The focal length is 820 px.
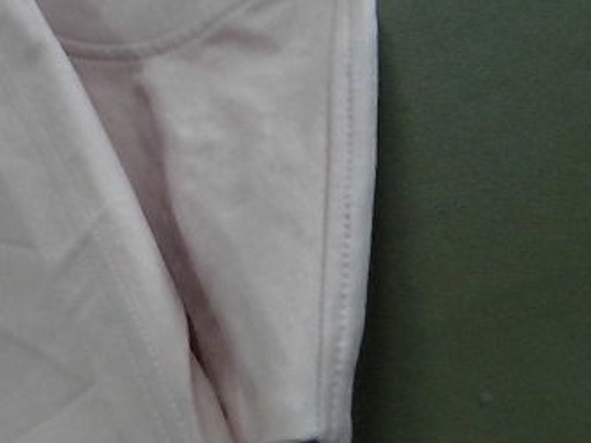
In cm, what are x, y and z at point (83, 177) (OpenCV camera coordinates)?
(-5.9, -1.2, 22.3)

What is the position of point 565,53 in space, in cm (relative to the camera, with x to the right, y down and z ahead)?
(7.4, -4.6, 23.4)

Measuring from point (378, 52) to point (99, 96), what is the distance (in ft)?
0.277

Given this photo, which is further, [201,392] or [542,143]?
[542,143]

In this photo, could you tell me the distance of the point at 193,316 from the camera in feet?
0.736

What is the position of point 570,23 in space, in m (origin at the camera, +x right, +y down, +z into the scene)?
(0.075, -0.054, 0.234)

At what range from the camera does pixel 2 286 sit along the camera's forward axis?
0.249 metres

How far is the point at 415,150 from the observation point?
238mm

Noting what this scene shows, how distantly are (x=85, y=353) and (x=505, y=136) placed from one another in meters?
0.134

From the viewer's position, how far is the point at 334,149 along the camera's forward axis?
222 mm

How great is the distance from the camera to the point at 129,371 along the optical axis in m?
0.213

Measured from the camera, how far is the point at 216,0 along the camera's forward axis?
23.9 cm

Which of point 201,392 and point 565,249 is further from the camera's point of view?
point 565,249

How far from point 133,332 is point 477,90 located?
117 mm

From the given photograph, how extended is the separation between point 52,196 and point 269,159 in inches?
2.47

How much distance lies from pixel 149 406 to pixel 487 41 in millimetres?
137

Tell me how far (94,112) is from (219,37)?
4.3cm

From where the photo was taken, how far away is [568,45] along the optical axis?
234 mm

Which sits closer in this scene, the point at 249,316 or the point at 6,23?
the point at 249,316

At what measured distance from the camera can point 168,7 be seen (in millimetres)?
241

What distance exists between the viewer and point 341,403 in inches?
7.70
